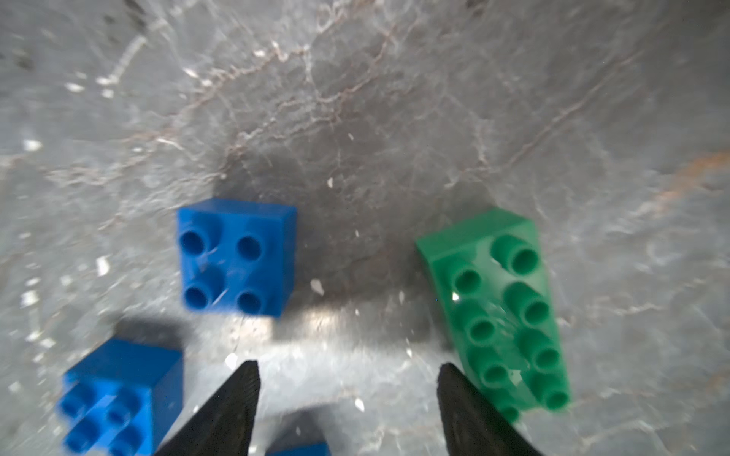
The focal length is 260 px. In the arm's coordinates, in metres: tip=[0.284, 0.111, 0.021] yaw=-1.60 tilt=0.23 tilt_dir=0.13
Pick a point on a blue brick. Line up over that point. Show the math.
Blue brick: pixel (249, 241)
Spot straight below the gripper: (354, 350)
Gap right in the image ≈ -0.030 m
Gap up in the image ≈ 0.050 m
Image right, in the arm's axes = (cos(yaw), sin(yaw)) = (cos(-1.60), sin(-1.60)) = (-0.029, -1.000)
Image up, in the arm's axes = (-sin(yaw), cos(yaw)) = (1.000, -0.029)
Move = gap right * image right + gap up * image up = -0.030 * (-0.029, -1.000) + 0.050 * (1.000, -0.029) = (0.051, 0.029) m
New position = tip + move = (0.284, 0.111) + (0.051, 0.029) = (0.335, 0.140) m
Distance to move = sqrt(0.051^2 + 0.029^2) = 0.059 m
Lined up before moving (within 0.02 m)? 0.059 >= 0.02, so no
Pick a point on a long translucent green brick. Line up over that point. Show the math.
Long translucent green brick: pixel (483, 257)
Spot straight below the gripper: (354, 350)
Gap right in the image ≈ 0.039 m
Gap up in the image ≈ 0.046 m
Image right, in the arm's axes = (cos(yaw), sin(yaw)) = (cos(-1.60), sin(-1.60)) = (-0.029, -1.000)
Image up, in the arm's axes = (-sin(yaw), cos(yaw)) = (1.000, -0.029)
Move = gap right * image right + gap up * image up = 0.039 * (-0.029, -1.000) + 0.046 * (1.000, -0.029) = (0.045, -0.040) m
New position = tip + move = (0.284, 0.111) + (0.045, -0.040) = (0.329, 0.071) m
Distance to move = sqrt(0.045^2 + (-0.040)^2) = 0.060 m
Lined up before moving (within 0.02 m)? 0.060 >= 0.02, so no
